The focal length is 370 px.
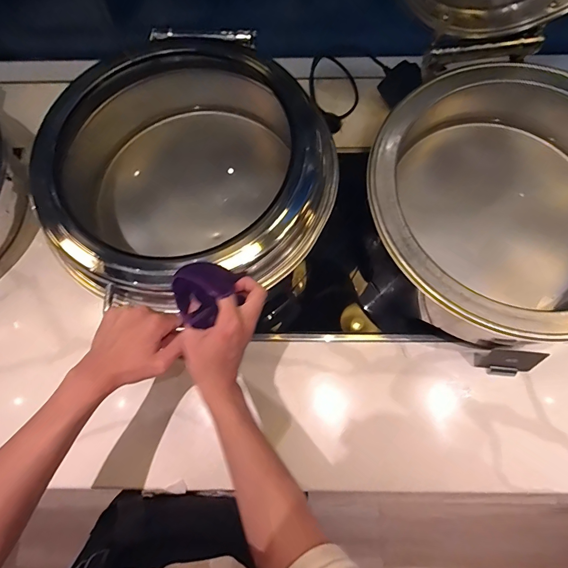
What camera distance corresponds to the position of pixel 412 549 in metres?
1.246

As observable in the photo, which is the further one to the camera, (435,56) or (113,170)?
(113,170)

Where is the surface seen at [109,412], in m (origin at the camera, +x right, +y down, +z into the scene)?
(-0.271, 0.201, 0.571)

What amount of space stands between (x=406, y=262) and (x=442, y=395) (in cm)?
24.4

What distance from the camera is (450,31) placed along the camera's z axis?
53.2 centimetres

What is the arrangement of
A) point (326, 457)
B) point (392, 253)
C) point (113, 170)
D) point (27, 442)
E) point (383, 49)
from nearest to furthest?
point (27, 442) < point (392, 253) < point (326, 457) < point (113, 170) < point (383, 49)

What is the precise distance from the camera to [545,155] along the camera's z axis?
23.88 inches

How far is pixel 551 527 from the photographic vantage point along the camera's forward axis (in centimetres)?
125.4

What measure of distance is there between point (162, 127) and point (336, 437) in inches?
23.44

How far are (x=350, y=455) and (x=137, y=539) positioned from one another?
11.88 inches

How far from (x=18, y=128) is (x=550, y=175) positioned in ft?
3.365

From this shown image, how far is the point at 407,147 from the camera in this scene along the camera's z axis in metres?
0.625

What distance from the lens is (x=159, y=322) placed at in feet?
1.359

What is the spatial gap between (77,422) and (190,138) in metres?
0.484

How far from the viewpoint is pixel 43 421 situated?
0.350 metres

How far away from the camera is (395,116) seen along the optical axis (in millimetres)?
550

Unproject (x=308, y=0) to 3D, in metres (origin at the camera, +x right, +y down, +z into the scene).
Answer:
(0.054, -0.632, 0.818)

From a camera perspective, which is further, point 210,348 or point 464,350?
point 464,350

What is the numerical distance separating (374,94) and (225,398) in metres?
0.669

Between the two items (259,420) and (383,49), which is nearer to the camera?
(259,420)

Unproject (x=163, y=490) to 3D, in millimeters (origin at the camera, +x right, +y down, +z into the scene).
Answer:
(-178, 303, 539)

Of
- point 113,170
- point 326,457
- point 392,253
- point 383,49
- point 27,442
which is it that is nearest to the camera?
point 27,442

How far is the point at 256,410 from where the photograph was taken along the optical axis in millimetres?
570
